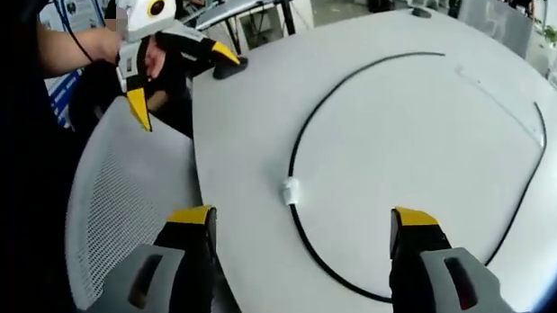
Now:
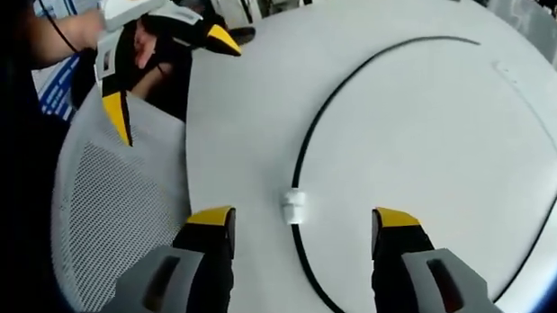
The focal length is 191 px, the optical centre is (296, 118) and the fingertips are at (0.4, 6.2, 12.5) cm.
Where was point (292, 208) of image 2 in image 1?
[289, 191]
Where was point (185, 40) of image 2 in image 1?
[192, 54]
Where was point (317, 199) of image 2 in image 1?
[311, 188]
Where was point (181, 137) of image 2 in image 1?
[189, 152]
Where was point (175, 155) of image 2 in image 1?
[184, 169]
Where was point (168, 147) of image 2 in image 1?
[178, 160]
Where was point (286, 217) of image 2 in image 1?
[285, 199]
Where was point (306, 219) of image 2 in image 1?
[301, 200]
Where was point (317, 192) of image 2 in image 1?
[311, 183]
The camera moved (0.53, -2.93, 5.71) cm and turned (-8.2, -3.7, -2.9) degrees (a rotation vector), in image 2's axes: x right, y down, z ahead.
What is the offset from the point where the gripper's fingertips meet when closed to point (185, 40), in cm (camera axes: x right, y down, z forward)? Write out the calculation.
Match in image 1: (192, 54)
Lens distortion: too large to triangulate
Estimated depth: about 18.5 cm
Right of the camera: about -13.2 cm
Down from the camera: about -9.4 cm
Offset = (right, down, depth) - fingertips = (-13.2, -9.4, 18.5) - (0.4, 6.2, 12.5) = (-13.6, -15.6, 6.0) cm
If I closed now, would that point be between the fingertips? no
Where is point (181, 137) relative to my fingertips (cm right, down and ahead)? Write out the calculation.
Match in image 1: (189, 152)
Lens distortion: large, but it mostly cancels out here
With the camera's turn undone = (189, 152) rotated by (8.2, 3.7, 2.9) degrees = (205, 119)
Parallax in x = 205 - 181 = 24 px
Pixels from centre = 205 - 296 = -91 px
Depth = (focal length * move right - pixels from centre * move ahead) / parallax = (191 * 0.53 - (-91) * 5.71) / 24 = (101.23 - (-519.61)) / 24 = 620.84 / 24 = 25.9 cm
Right of the camera: about -18.1 cm
Down from the camera: about 2.9 cm
Offset = (right, down, depth) - fingertips = (-18.1, 2.9, 25.9) - (0.4, 6.2, 12.5) = (-18.5, -3.3, 13.4) cm
If I closed now, would that point be between the fingertips? no
